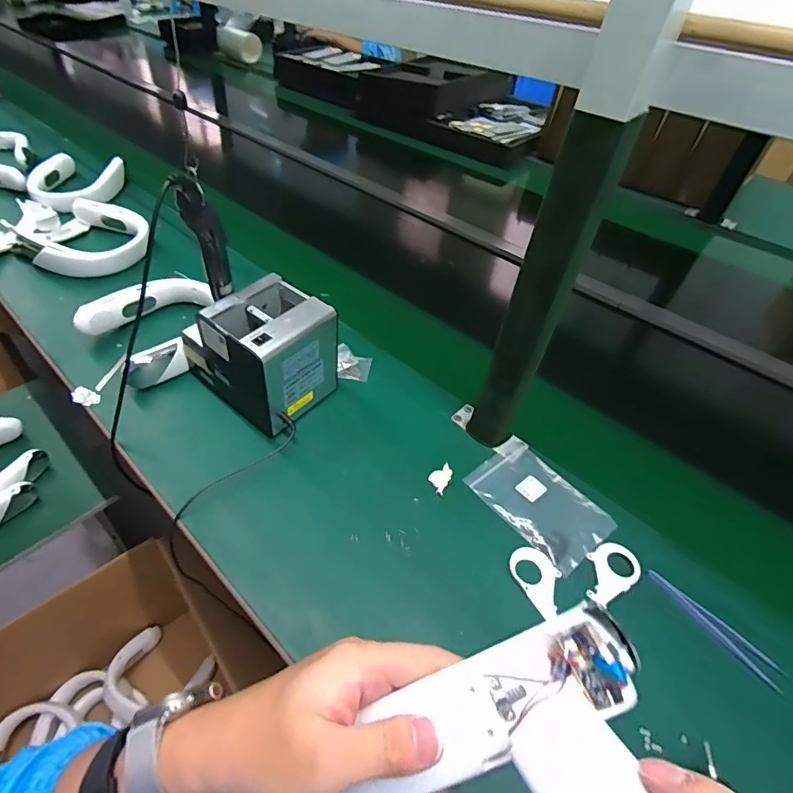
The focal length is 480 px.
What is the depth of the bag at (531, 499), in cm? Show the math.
Edge pixels: (492, 456), (592, 552)
True size: about 16.4 cm
Size in the image = sqrt((592 - 492)^2 + (552 - 456)^2) = 139 px
Depth = focal length * true size / size in the image = 480 * 16.4 / 139 = 56.6 cm
